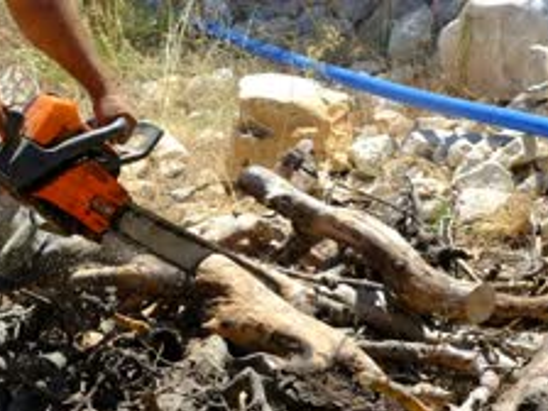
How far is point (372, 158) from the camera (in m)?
5.453
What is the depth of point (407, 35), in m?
6.367
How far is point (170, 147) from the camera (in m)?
5.746
